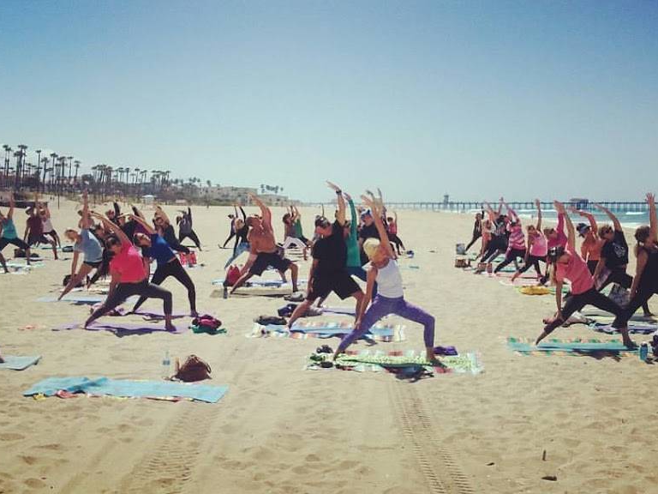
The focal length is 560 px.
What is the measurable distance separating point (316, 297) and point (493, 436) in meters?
4.06

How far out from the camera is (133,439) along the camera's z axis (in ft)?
15.4

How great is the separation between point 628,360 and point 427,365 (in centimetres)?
259

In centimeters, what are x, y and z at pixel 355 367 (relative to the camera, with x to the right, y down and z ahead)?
(31, 146, 681)

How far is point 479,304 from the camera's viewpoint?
1128 cm

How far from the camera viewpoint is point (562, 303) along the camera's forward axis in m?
11.0

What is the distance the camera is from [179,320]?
30.4 ft

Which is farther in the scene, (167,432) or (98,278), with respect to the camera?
(98,278)

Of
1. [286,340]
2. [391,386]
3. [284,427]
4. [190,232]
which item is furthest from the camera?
[190,232]

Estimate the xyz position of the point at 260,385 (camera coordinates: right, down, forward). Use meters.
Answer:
(-0.75, 1.52, 6.13)

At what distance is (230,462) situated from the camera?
14.3 feet

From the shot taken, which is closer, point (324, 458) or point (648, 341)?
point (324, 458)

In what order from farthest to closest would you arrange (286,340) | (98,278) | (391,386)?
(98,278)
(286,340)
(391,386)

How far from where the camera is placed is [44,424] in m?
4.86

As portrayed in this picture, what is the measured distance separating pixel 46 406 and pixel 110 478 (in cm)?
163

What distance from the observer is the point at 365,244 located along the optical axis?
21.3 feet

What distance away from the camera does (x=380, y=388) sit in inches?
242

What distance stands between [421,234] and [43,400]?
3273cm

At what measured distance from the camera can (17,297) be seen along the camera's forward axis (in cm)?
1098

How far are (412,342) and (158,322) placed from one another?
4138 millimetres

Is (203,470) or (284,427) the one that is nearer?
(203,470)

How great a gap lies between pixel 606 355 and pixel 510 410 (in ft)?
8.71

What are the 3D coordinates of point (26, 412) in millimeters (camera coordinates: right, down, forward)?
(-2794, 1530, 5064)
